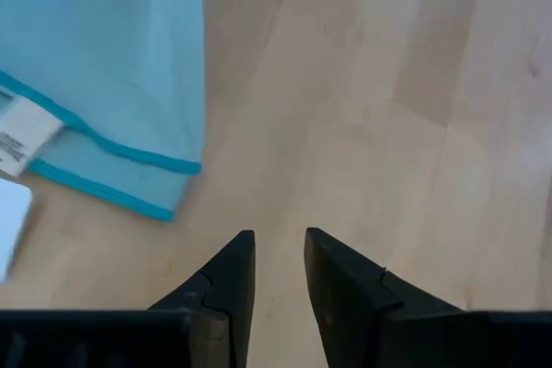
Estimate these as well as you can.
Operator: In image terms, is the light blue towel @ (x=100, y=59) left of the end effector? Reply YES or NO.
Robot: YES
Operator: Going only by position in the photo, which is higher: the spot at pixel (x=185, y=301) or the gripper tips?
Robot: the gripper tips
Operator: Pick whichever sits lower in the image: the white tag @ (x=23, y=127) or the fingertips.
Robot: the fingertips
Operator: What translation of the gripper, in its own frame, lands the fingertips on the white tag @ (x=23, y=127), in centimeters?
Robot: left 12.5 cm / up 2.7 cm / forward 7.3 cm
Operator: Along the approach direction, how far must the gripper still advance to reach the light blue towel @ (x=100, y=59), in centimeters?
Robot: 10.4 cm
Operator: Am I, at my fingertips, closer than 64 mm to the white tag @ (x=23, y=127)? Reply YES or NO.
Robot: NO
